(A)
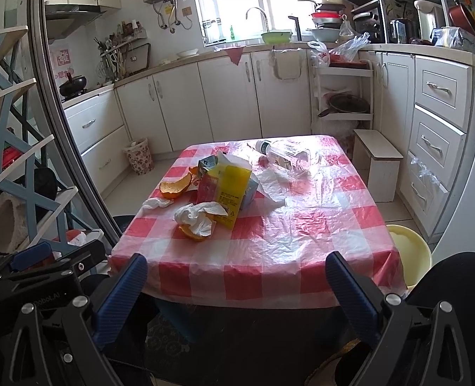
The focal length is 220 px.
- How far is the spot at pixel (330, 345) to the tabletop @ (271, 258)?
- 46.3cm
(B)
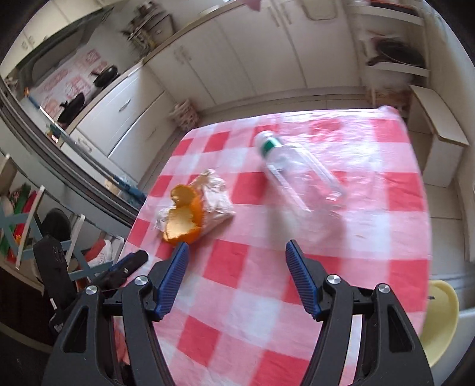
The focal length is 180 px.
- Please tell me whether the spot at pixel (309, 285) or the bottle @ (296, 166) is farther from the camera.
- the bottle @ (296, 166)
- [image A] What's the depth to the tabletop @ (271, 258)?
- 30.4cm
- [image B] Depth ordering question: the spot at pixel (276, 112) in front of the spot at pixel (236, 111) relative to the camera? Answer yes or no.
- yes
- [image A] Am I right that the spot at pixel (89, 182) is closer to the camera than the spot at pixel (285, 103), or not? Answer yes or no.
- yes
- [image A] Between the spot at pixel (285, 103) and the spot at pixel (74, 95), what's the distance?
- 164.3cm
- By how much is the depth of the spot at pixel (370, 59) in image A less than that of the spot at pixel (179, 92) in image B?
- 37.4cm
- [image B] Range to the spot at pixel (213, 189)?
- 26.3cm
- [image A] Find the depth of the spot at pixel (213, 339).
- 57.0cm
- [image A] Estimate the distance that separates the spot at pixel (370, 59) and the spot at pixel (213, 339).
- 155.4cm
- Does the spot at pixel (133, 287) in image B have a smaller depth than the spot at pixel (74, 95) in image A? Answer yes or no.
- yes
